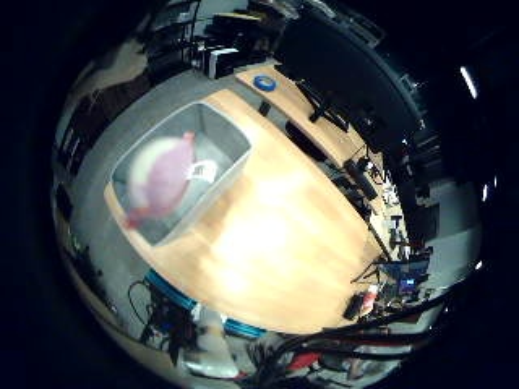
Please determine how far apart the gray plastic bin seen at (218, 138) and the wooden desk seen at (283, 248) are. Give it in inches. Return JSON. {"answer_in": 18.1}
